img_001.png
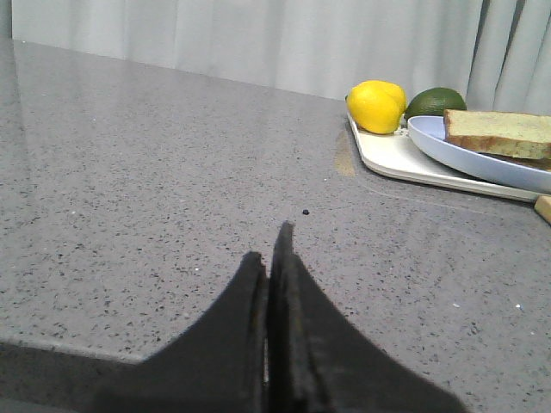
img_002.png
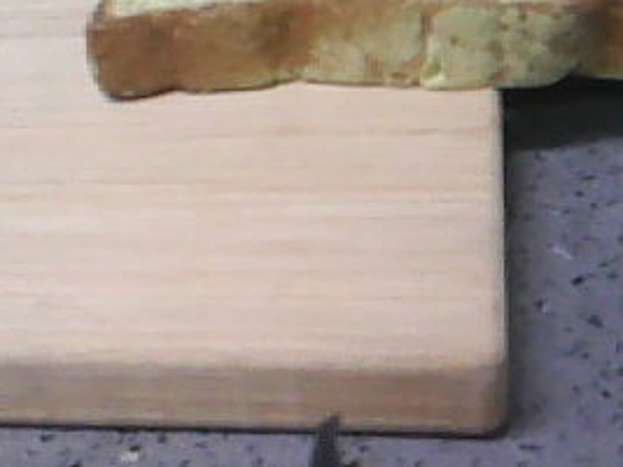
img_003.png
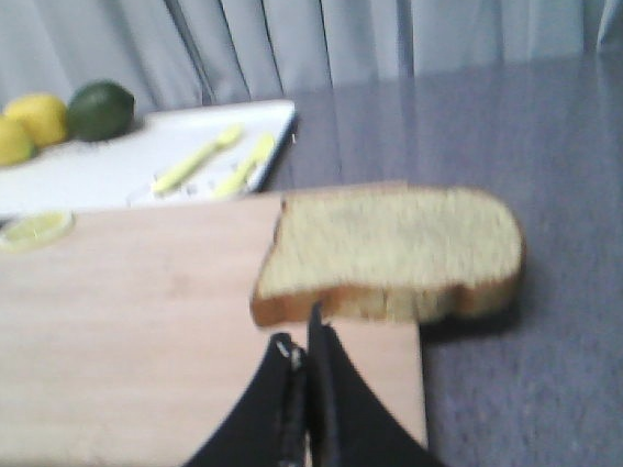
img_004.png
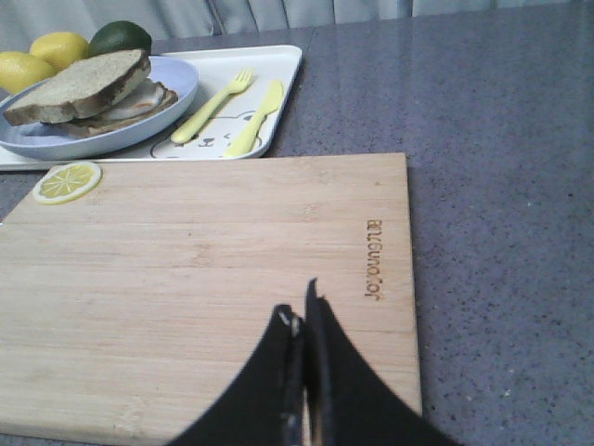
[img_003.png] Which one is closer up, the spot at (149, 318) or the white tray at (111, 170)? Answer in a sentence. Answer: From the camera's viewpoint, the closer of the spot at (149, 318) and the white tray at (111, 170) is the spot at (149, 318).
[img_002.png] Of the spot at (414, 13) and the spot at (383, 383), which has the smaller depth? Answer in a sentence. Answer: When the spot at (414, 13) and the spot at (383, 383) are compared by distance to the camera, the closer is the spot at (383, 383).
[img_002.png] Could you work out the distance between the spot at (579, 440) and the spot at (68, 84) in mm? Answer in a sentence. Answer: Taking depth into account, the spot at (579, 440) and the spot at (68, 84) are 136 mm apart.
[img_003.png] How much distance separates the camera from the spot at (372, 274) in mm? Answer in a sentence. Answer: The spot at (372, 274) appears at a camera distance of 278 mm.
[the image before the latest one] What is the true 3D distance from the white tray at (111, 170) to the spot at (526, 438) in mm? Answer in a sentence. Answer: distance from the white tray at (111, 170) to the spot at (526, 438) is roughly 479 mm
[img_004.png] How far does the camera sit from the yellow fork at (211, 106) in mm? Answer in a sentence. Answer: The yellow fork at (211, 106) appears at a camera distance of 496 mm.
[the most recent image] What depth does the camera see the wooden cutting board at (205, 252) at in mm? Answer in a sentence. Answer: The camera sees the wooden cutting board at (205, 252) at a depth of 316 mm.
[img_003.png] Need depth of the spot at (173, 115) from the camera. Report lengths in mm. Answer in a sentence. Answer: The range from the camera to the spot at (173, 115) is 684 mm.
